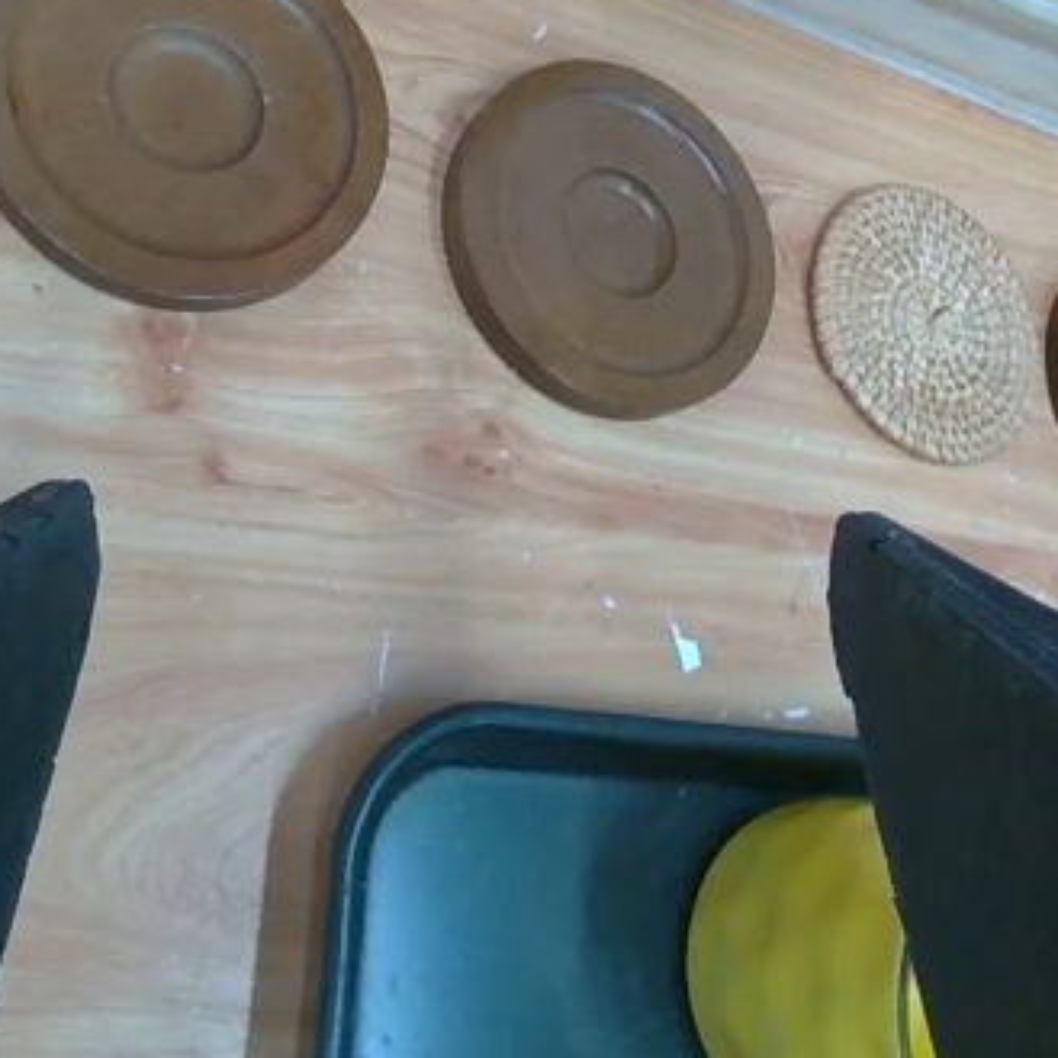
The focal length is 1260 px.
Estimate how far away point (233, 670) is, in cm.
29.9
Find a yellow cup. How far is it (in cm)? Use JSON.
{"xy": [805, 992], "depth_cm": 28.7}
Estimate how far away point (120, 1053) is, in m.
0.268
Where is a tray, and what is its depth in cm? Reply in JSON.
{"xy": [525, 847], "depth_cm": 31.9}
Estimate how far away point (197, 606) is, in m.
0.299
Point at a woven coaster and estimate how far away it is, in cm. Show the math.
Pixel: (927, 332)
Opposite edges: (828, 228), (1024, 424)
Size in the image = sqrt((1024 - 828)^2 + (424 - 228)^2) = 277 px
Real size ≈ 9.8 cm
Distance from the camera = focal length * real size / size in the image = 1260 * 9.8 / 277 = 44.6 cm
